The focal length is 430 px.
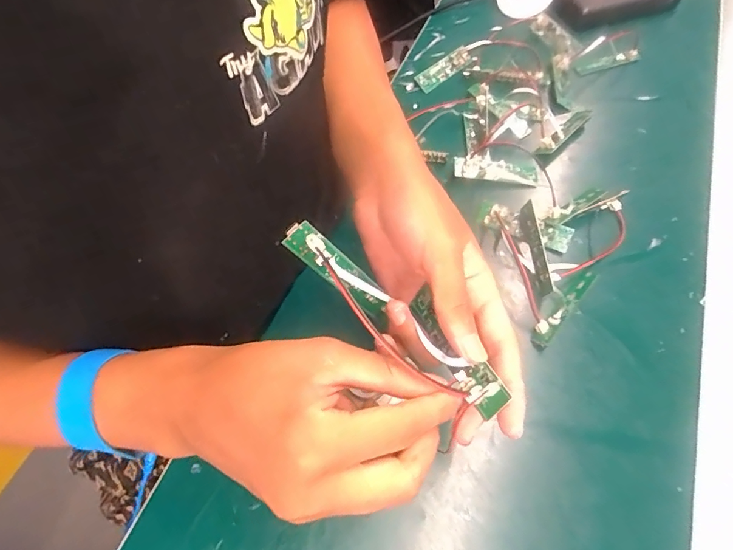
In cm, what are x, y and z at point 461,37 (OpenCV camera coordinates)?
(11.4, -28.0, 50.5)

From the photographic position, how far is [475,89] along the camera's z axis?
1.483ft

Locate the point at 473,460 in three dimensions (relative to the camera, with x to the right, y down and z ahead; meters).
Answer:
(0.075, 0.128, 0.292)

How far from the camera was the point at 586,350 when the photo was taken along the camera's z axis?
1.078ft

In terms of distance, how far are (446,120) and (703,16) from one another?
0.342m

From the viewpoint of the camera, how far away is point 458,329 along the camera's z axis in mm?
218

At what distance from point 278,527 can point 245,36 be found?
28.0cm

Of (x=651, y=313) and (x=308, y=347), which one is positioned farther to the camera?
(x=651, y=313)

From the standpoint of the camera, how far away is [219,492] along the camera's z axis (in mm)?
289

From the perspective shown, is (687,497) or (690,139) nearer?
(687,497)

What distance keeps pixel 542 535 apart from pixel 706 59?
0.515m

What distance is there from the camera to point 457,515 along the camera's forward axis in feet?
0.920

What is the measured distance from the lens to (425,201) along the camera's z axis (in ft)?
0.764

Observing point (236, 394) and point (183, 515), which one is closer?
point (236, 394)

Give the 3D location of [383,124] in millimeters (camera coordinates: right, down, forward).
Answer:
(12, -99, 284)

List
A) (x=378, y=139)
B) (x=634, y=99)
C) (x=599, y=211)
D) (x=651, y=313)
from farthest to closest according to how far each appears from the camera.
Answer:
(x=634, y=99)
(x=599, y=211)
(x=651, y=313)
(x=378, y=139)

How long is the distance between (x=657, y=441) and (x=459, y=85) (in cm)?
38.6

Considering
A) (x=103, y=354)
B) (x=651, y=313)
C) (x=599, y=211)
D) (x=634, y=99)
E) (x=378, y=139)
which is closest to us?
(x=103, y=354)

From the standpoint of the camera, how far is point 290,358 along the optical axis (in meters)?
0.197

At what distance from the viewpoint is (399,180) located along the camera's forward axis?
248mm

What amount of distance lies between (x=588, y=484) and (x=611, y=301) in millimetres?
143

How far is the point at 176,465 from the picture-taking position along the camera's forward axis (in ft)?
0.999

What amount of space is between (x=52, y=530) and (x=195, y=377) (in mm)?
1136
